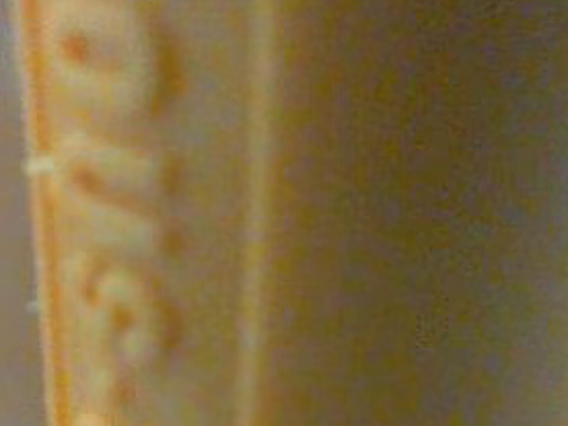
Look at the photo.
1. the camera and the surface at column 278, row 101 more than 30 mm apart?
Yes.
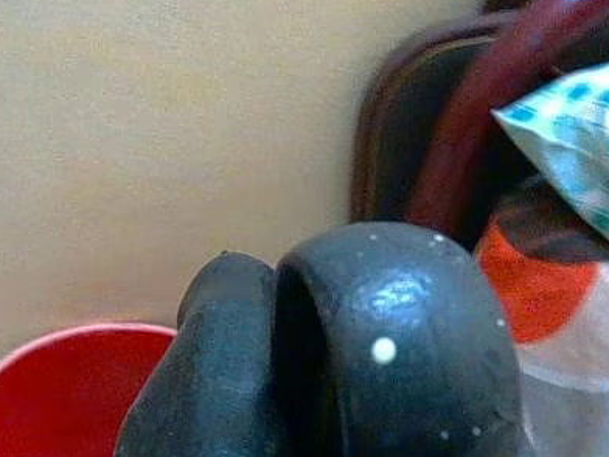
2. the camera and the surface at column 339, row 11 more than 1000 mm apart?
No.
